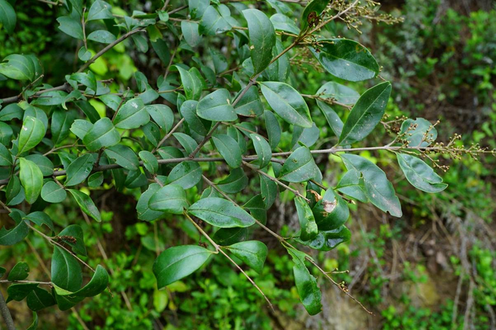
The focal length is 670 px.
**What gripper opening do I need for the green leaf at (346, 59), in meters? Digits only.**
0.03

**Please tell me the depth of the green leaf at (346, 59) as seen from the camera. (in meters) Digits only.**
0.58

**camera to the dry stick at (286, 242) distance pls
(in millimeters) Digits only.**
578

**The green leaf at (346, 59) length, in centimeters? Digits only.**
6

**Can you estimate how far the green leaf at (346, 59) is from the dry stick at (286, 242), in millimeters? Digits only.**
166

